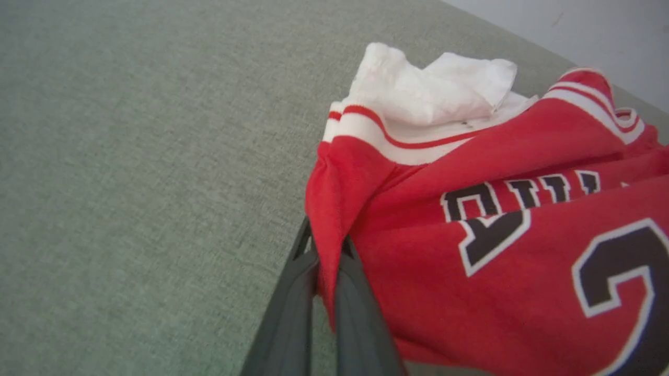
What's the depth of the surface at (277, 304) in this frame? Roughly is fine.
~63 mm.

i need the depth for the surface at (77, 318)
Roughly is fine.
~101 mm.

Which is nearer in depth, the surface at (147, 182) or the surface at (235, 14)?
The surface at (147, 182).

